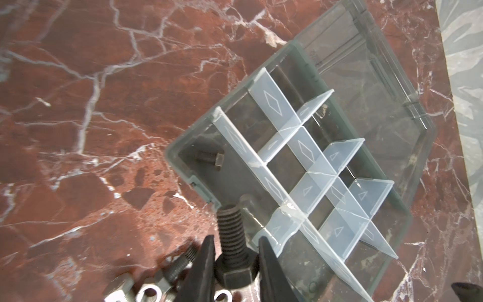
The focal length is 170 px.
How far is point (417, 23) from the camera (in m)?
0.359
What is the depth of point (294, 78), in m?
0.245
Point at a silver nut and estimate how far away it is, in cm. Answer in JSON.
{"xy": [118, 292], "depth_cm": 16.2}
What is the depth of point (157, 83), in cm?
20.3
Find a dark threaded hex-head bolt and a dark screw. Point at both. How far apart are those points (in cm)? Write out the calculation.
Dark threaded hex-head bolt: pixel (237, 261), depth ≈ 8.4 cm
Dark screw: pixel (215, 158), depth ≈ 19.4 cm
Gap in the image plane ≈ 5.1 cm
Depth gap = 19.4 - 8.4 = 11.0 cm
Total distance = sqrt(gap in the image plane^2 + depth gap^2) = sqrt(5.1^2 + 11.0^2) = 12.1 cm
